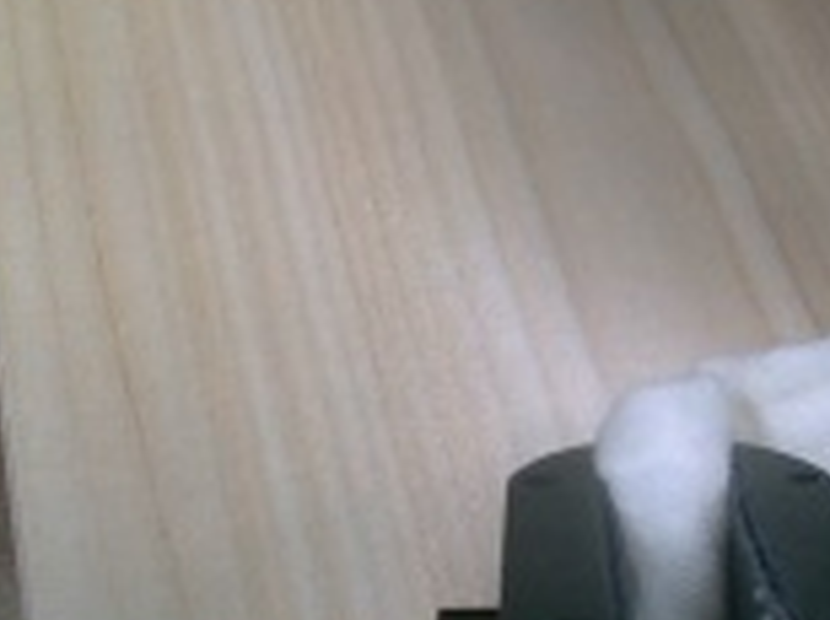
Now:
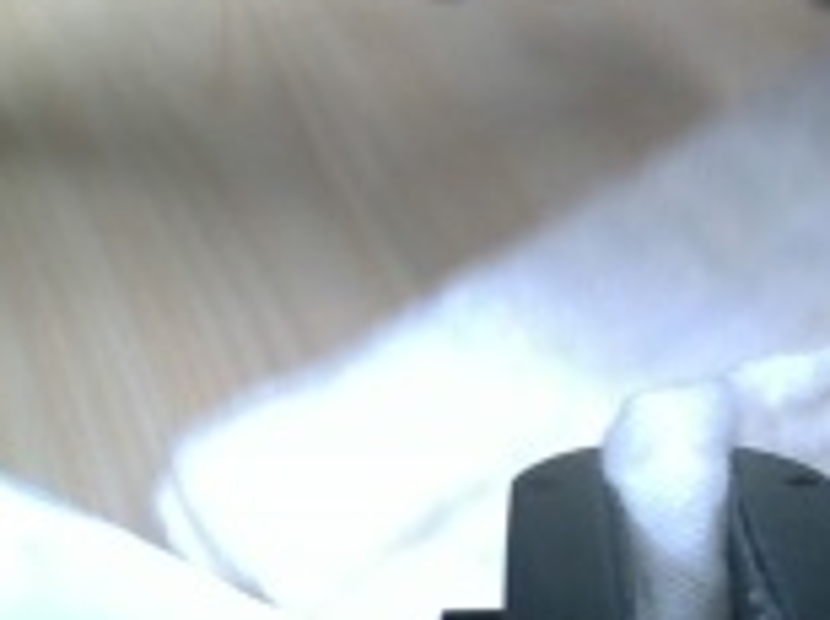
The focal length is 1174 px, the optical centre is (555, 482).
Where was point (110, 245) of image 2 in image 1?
out of view
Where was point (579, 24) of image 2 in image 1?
out of view
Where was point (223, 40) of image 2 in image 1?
out of view
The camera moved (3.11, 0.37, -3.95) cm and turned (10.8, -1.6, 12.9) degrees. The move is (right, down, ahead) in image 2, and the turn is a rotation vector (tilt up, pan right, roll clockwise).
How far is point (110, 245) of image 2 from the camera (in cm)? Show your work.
Same point in image 1: out of view, so can't triangulate
Estimated depth ≈ 21.0 cm
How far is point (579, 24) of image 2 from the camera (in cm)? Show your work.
Same point in image 1: out of view, so can't triangulate
Estimated depth ≈ 21.9 cm
